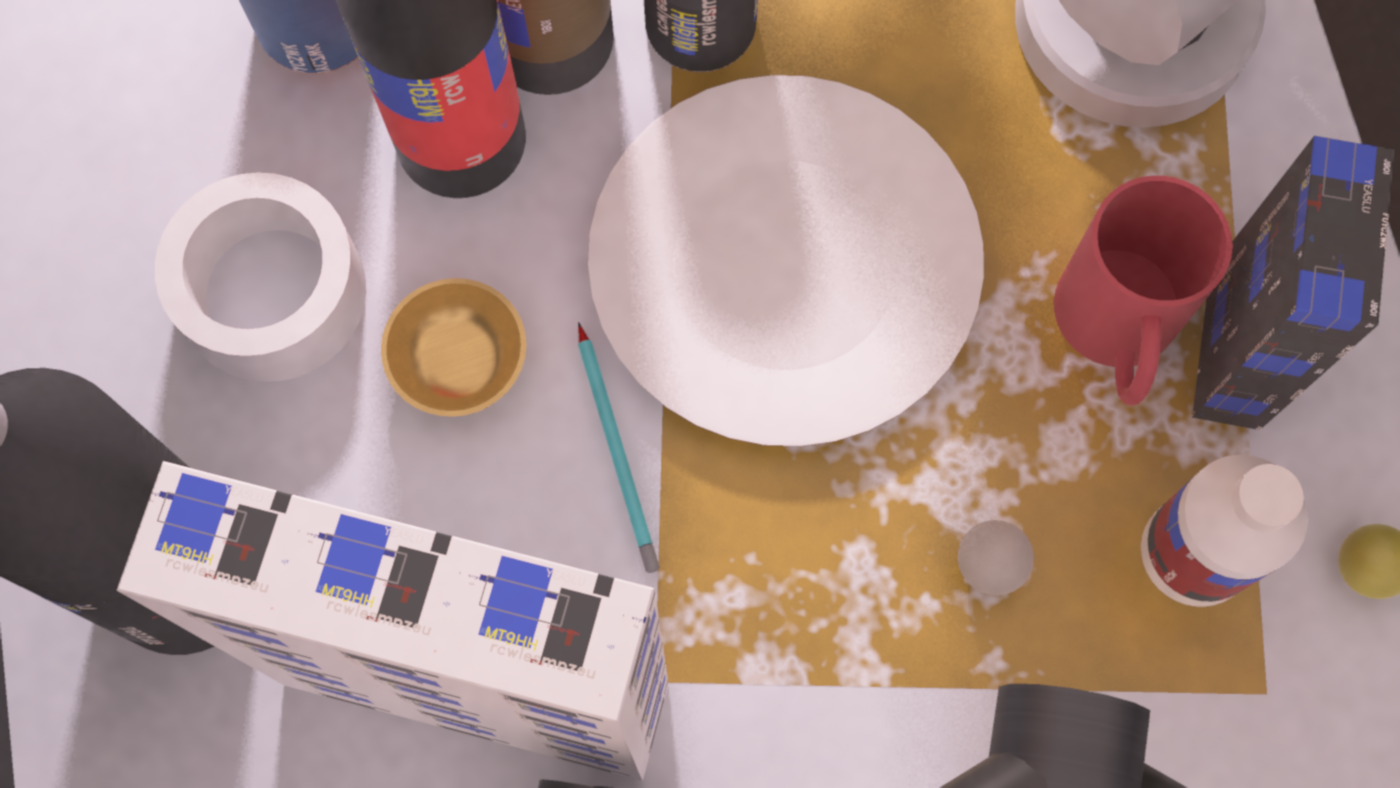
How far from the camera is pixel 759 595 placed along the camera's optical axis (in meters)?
0.958

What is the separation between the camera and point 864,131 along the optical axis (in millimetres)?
1022

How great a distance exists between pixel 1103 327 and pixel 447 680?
43.7cm

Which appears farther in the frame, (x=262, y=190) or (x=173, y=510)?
(x=262, y=190)

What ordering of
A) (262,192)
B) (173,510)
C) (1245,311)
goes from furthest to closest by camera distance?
(262,192), (1245,311), (173,510)

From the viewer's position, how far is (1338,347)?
2.775ft

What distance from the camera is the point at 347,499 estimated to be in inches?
38.35

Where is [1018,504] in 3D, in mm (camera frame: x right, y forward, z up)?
(174, 972, -60)

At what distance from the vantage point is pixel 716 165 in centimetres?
102.3

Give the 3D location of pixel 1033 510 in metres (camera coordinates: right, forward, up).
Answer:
(0.182, 0.971, -0.064)

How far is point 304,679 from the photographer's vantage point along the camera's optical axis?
86.5 centimetres

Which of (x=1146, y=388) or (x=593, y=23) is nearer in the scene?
(x=1146, y=388)

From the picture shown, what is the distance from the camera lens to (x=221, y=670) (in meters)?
0.947

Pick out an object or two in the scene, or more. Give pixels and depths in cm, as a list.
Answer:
- box (1297, 284): 81.8 cm
- ball (995, 557): 92.4 cm

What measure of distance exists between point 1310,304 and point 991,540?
207 mm

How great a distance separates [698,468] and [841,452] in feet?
0.260

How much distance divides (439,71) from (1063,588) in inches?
16.77

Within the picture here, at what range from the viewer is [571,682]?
2.183 feet
